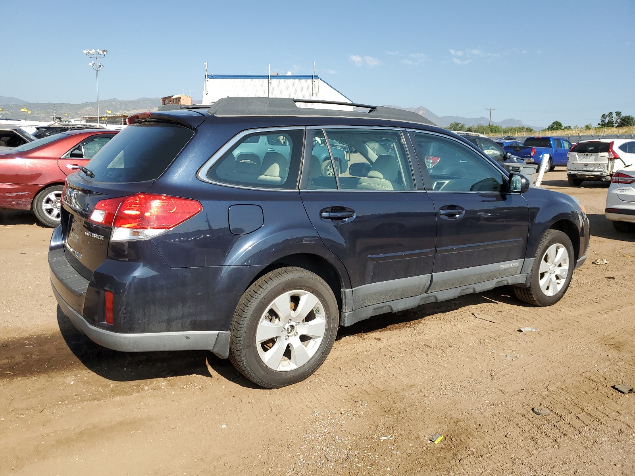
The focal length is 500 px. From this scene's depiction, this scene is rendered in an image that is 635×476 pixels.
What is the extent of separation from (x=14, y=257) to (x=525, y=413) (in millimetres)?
6301

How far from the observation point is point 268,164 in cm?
331

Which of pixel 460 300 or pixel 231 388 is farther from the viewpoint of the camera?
pixel 460 300

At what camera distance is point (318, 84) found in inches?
1356

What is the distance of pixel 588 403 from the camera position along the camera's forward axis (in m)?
3.24

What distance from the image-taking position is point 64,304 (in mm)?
3227

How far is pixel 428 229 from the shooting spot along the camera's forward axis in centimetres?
388

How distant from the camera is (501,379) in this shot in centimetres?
356

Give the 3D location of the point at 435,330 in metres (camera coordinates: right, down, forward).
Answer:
(1.06, 0.83, 4.48)

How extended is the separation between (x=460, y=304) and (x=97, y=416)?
3615 millimetres

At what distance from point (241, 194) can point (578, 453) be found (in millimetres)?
2398

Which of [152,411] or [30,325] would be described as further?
[30,325]

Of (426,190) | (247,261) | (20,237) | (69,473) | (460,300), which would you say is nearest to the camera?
(69,473)

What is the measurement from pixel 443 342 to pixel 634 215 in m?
6.34

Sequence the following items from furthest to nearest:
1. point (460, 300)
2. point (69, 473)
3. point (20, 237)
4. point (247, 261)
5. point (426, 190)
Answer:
point (20, 237)
point (460, 300)
point (426, 190)
point (247, 261)
point (69, 473)

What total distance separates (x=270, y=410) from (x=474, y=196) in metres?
2.45

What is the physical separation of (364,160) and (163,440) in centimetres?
236

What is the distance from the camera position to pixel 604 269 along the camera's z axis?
6.72 metres

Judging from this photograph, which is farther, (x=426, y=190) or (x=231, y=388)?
(x=426, y=190)

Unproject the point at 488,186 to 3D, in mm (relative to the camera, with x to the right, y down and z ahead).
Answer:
(1527, -459, 4473)

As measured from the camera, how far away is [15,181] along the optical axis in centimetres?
799

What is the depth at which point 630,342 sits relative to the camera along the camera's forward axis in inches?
166

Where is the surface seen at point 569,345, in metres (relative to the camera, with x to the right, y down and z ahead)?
(2.10, 0.90, 4.16)
